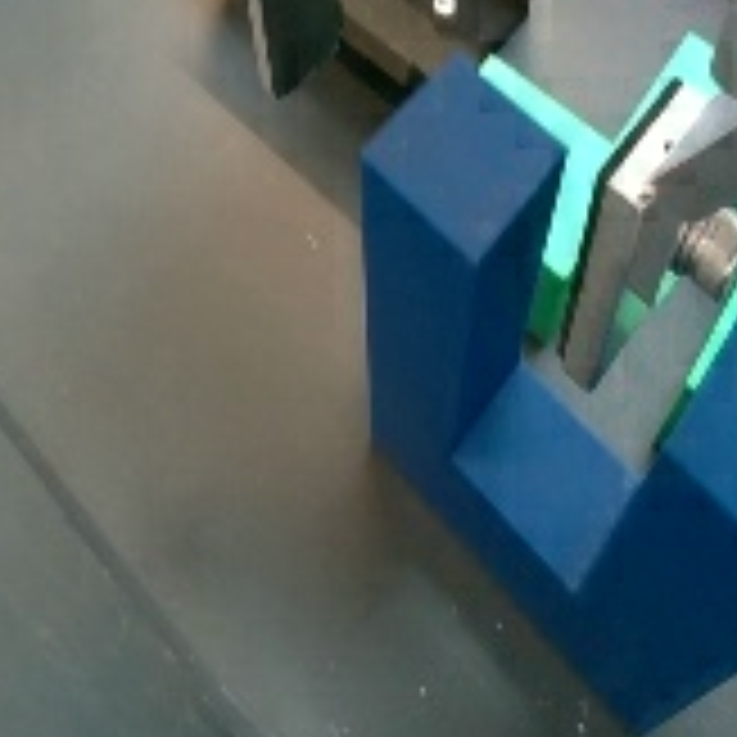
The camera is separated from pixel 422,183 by 0.14 meters.
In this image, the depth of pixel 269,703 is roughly 0.20 meters.
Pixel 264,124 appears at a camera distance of 0.28 meters.
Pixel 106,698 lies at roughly 0.17 meters from the camera.
